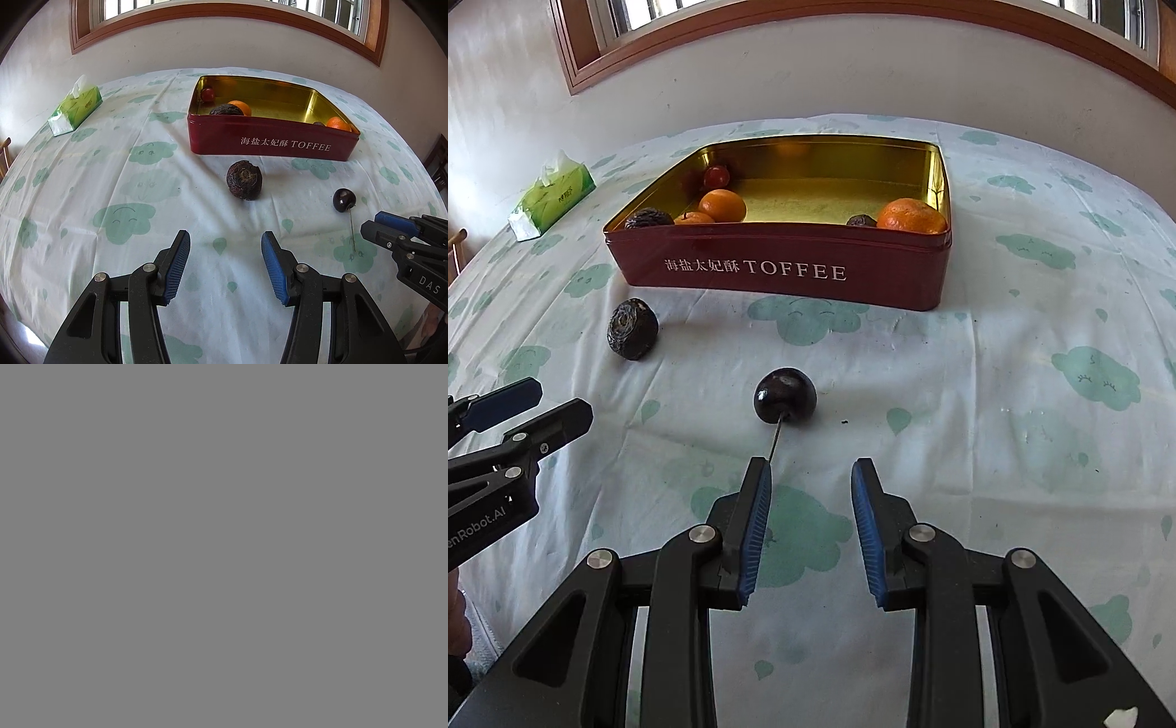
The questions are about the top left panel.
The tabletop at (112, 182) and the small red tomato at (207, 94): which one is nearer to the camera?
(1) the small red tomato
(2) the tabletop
2
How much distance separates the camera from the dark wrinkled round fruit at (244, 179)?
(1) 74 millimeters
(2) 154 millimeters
2
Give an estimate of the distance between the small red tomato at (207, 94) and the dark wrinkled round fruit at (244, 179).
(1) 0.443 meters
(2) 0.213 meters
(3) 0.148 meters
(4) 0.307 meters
2
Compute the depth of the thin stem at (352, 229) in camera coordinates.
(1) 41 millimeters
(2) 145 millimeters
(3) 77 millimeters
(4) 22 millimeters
2
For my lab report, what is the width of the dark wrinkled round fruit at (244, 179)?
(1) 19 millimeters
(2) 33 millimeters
2
